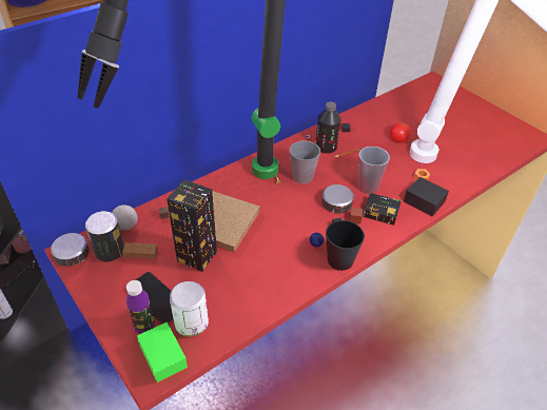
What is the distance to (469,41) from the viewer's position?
1321 millimetres

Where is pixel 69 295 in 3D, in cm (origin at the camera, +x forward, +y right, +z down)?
(184.2, -71.5, 31.7)

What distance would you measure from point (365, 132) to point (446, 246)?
2.827 feet

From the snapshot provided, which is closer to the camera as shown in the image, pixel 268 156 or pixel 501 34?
pixel 268 156

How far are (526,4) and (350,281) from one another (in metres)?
1.243

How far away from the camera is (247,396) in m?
1.794

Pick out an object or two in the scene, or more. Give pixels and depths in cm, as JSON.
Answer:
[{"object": "box", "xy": [382, 209], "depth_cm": 141.2}, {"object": "bottle", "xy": [328, 129], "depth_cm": 155.5}]

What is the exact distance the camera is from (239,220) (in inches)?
54.23

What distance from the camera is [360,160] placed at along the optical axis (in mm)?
1426

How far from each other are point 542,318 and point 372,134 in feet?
3.423

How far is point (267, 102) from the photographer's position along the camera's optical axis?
1363mm

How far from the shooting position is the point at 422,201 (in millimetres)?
1430

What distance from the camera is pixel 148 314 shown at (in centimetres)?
112.2

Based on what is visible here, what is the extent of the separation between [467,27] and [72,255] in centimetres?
110.8

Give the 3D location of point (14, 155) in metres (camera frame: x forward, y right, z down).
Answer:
(1.408, -0.692, -0.132)

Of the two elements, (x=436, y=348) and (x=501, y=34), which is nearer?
(x=501, y=34)

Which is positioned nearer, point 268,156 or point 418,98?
point 268,156

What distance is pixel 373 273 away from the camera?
2.187 metres
